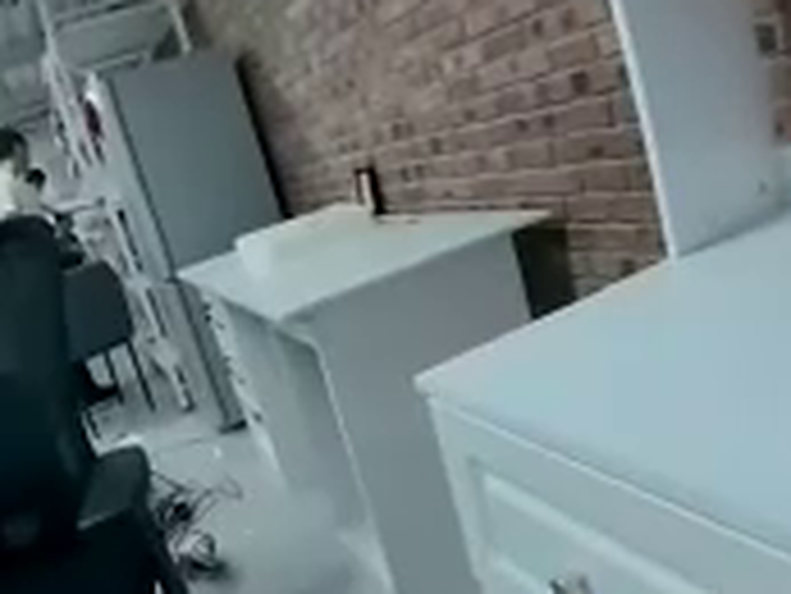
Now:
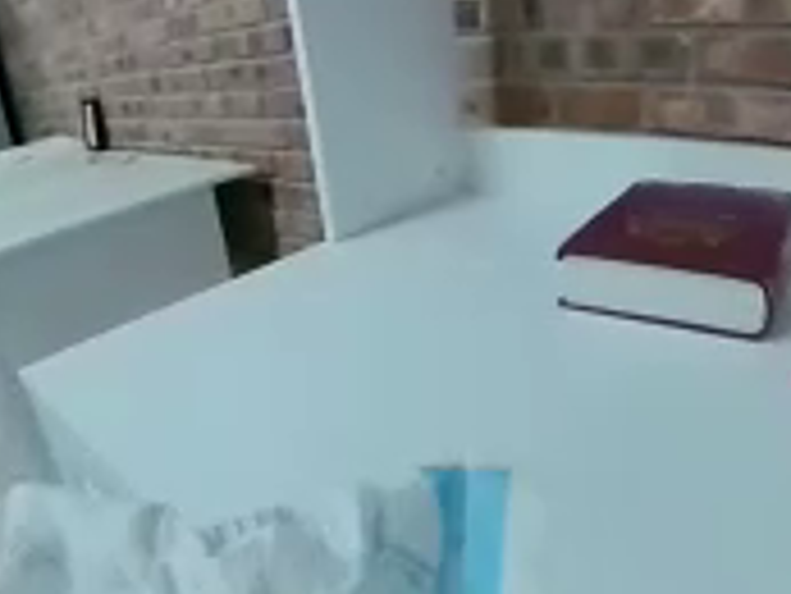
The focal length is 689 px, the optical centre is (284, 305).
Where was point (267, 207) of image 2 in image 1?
[562, 251]
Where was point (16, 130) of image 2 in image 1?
[286, 205]
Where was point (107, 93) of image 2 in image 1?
[383, 161]
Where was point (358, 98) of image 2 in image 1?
[688, 122]
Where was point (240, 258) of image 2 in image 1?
[535, 305]
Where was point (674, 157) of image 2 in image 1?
out of view
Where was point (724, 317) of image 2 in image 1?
out of view
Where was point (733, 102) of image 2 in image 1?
out of view
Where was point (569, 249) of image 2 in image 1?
out of view
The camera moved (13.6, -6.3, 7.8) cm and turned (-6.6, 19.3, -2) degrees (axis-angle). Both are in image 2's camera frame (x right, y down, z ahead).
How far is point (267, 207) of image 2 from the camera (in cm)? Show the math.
Match in image 1: (562, 251)
Lens distortion: too large to triangulate
Depth: about 140.4 cm
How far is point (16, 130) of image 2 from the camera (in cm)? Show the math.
Match in image 1: (286, 205)
Lens distortion: too large to triangulate
Depth: about 255.8 cm
